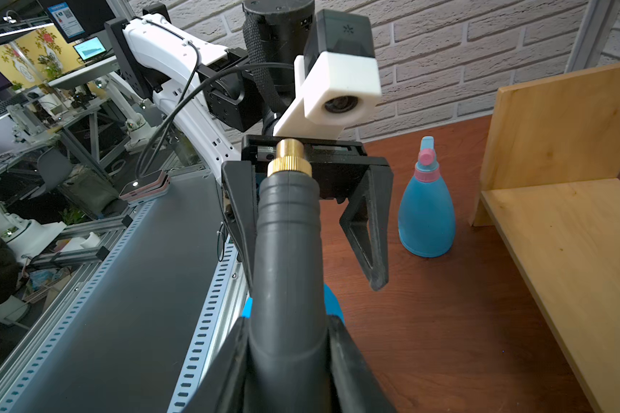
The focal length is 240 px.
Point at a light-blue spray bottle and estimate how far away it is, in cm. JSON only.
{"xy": [426, 220], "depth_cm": 36.1}
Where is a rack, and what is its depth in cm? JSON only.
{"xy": [575, 242], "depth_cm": 28.4}
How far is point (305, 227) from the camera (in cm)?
9.4
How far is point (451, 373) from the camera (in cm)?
29.4
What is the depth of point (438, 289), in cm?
36.3
